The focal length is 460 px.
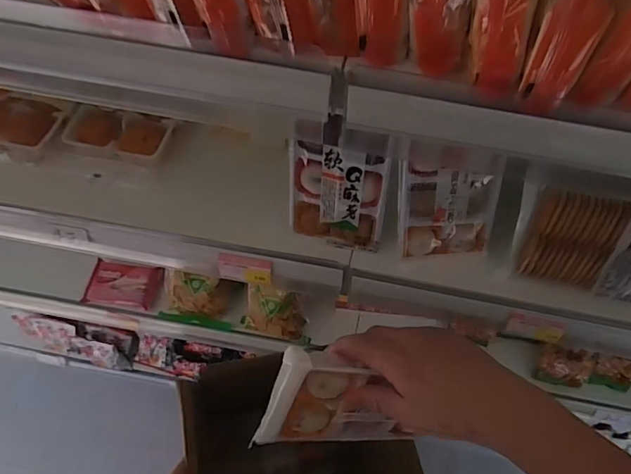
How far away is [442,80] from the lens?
1.010ft

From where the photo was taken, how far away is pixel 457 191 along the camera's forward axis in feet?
1.71

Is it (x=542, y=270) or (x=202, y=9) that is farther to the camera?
(x=542, y=270)

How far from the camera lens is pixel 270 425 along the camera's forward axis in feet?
1.28

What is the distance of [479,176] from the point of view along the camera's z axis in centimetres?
50.9

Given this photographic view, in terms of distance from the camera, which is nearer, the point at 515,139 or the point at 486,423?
the point at 486,423

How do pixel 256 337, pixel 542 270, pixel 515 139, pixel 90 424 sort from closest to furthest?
pixel 515 139, pixel 542 270, pixel 256 337, pixel 90 424

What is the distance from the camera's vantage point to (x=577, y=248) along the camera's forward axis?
20.08 inches

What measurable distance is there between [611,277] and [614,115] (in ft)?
0.97

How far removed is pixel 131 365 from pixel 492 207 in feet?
4.29

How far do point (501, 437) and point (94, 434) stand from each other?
5.485 ft

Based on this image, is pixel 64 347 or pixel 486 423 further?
pixel 64 347

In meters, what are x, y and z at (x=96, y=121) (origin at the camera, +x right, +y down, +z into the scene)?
(-0.289, -0.150, 0.692)

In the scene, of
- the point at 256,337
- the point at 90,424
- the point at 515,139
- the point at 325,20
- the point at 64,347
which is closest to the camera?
the point at 325,20

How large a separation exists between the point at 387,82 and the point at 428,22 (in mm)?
43

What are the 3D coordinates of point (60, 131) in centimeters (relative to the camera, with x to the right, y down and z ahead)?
(-33.7, -13.6, 69.4)

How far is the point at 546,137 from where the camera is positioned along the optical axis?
469 millimetres

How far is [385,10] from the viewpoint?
0.29 metres

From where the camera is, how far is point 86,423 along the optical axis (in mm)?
1647

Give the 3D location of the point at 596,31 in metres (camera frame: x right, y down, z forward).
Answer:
(0.152, -0.110, 0.247)

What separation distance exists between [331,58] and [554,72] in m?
0.14

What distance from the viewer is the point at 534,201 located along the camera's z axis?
0.50 metres

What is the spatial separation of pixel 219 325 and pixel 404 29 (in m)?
0.80
